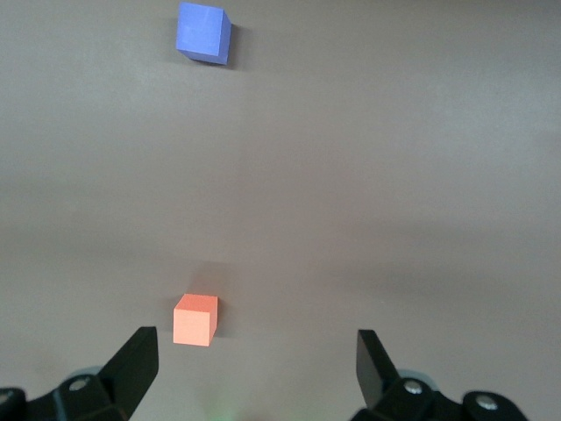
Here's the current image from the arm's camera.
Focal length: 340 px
**Question:** In the image from the wrist camera, what shift lines the gripper up on the blue block at (203, 25), in m? Reply in plain English.
**Answer:** Needs 0.092 m to the left and 0.274 m up to point at the blue block at (203, 25).

**Question:** Tell me if the orange block at (195, 311) is further right than the fingers.
**Answer:** no

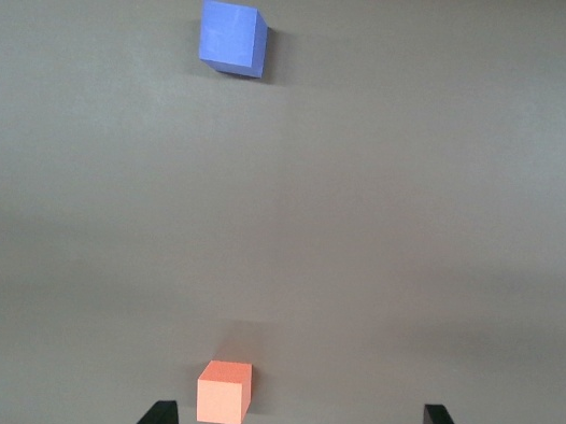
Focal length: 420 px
**Question:** In the image from the wrist camera, what shift lines the gripper up on the blue block at (232, 29), in m? Reply in plain English.
**Answer:** Needs 0.093 m to the left and 0.274 m up to point at the blue block at (232, 29).

**Question:** Tell me if the orange block at (225, 381) is further right than the fingers.
**Answer:** no

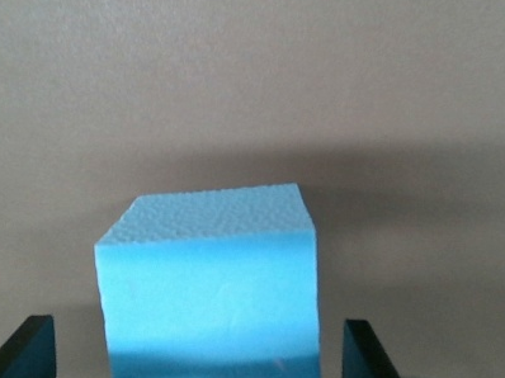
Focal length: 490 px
**Question:** In the image from the wrist camera, what shift lines the gripper up on the blue block at (208, 272), in m? Reply in plain English.
**Answer:** Needs 0.004 m to the right and 0.033 m up to point at the blue block at (208, 272).

